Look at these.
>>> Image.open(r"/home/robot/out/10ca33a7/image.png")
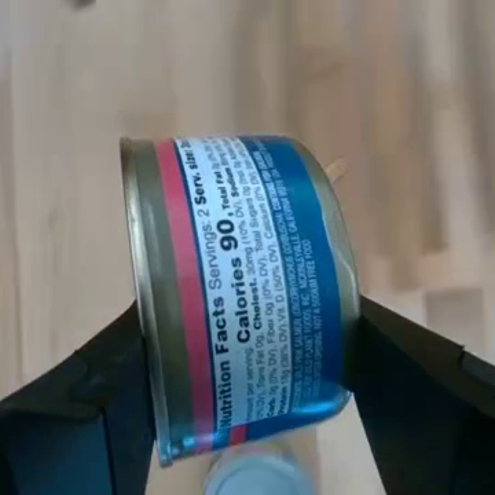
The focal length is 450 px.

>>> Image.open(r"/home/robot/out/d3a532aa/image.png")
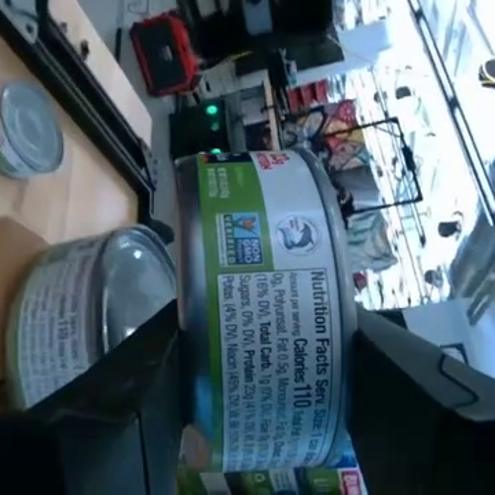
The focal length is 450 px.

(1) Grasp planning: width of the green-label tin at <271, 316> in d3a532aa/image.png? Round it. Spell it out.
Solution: three centimetres
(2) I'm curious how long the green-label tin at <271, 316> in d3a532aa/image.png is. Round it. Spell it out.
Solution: seven centimetres
